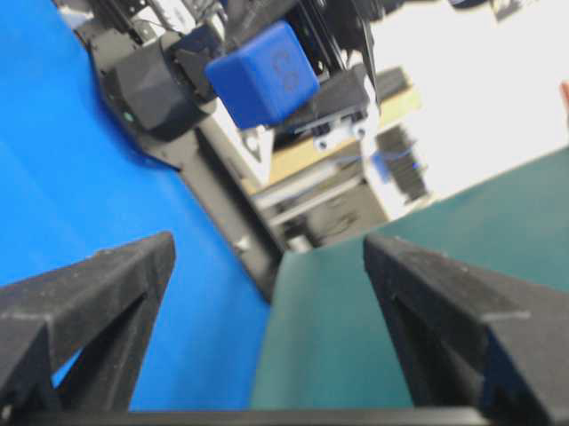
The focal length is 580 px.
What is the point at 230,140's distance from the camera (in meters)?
1.171

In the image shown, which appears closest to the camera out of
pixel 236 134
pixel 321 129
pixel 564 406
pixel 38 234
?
pixel 564 406

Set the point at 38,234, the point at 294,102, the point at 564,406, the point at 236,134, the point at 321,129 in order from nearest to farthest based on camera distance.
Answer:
the point at 564,406 → the point at 294,102 → the point at 321,129 → the point at 38,234 → the point at 236,134

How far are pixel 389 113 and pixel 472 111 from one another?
880 mm

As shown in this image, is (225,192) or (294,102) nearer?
(294,102)

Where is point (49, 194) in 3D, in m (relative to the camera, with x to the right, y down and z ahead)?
(-0.226, -0.025, 0.564)

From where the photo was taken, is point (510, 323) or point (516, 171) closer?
point (510, 323)

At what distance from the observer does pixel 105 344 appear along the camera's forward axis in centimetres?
12.6

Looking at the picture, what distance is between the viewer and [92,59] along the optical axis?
0.712 m

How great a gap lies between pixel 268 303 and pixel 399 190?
182.1 centimetres

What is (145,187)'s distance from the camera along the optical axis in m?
0.720

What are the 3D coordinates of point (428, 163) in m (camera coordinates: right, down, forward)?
(0.676, -0.260, 2.625)

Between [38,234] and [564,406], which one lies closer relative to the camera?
[564,406]

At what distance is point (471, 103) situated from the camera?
9.996 ft

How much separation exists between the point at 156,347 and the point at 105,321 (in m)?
0.536

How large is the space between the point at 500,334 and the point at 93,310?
67 millimetres

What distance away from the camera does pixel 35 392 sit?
0.083 metres

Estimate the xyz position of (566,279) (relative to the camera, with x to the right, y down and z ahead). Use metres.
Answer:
(0.319, 0.065, 0.641)

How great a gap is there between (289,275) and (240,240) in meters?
0.115

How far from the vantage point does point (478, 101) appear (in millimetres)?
3041

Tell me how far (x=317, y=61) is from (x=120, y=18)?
56.0 cm

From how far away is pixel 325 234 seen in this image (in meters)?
3.250

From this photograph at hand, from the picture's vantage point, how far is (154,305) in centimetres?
13.9
